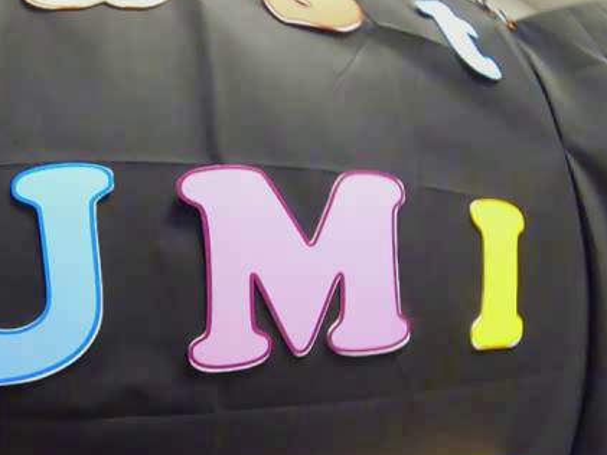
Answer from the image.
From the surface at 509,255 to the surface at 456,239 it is 15.5 cm.
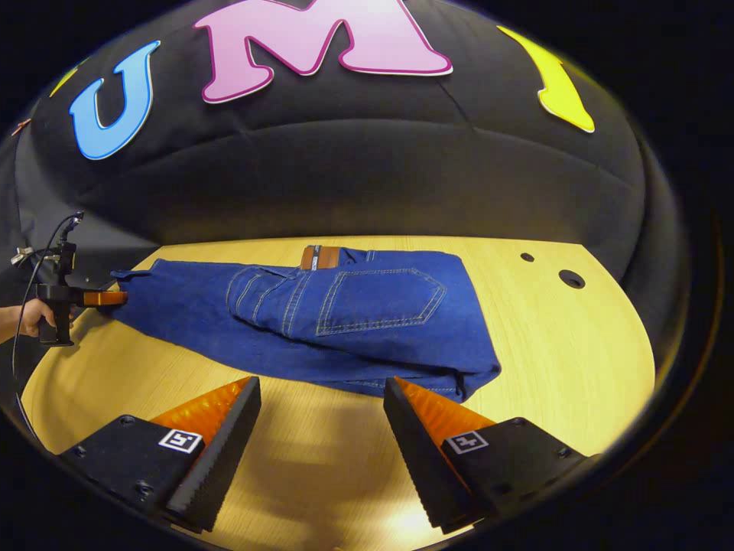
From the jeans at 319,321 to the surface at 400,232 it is 24.9 cm.
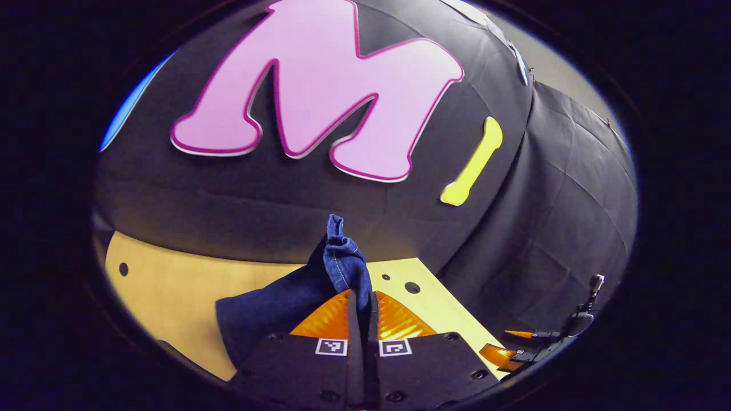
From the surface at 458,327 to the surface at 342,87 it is 66.8 cm.
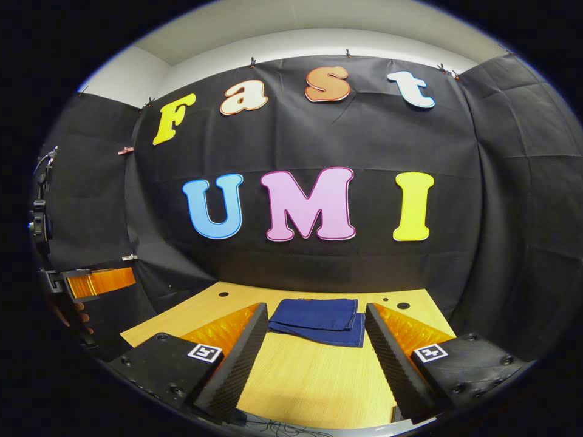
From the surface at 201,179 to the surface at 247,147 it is 28.2 cm.
